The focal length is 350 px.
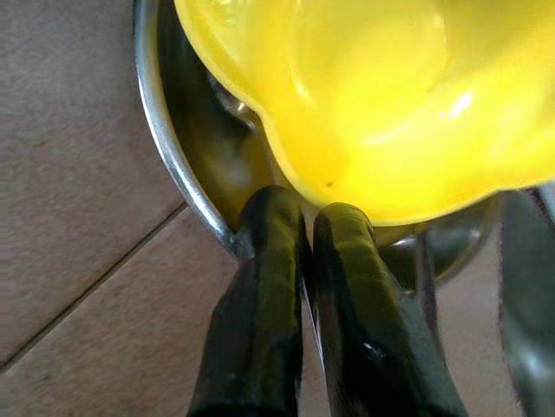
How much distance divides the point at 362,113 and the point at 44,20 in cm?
11.6

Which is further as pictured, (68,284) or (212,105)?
(212,105)

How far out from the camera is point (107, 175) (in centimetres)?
11.1

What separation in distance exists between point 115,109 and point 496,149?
145mm

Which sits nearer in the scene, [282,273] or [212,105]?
[282,273]

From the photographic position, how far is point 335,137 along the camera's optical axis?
0.429ft

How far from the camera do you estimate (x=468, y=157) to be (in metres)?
0.139

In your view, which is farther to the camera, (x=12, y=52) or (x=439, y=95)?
(x=439, y=95)

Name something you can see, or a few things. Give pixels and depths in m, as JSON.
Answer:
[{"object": "steel dish", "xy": [187, 165], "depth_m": 0.110}]

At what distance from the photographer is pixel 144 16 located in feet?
0.340

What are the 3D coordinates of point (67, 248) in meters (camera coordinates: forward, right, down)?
(0.098, -0.060, 0.011)

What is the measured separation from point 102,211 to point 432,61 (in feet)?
0.435

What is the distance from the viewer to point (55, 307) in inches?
3.59

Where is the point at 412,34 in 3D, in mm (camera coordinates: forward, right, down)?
(133, 51, -67)

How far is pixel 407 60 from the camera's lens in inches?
5.35

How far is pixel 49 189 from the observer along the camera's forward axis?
0.100 meters

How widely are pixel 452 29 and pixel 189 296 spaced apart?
0.138 m

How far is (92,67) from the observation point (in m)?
0.120
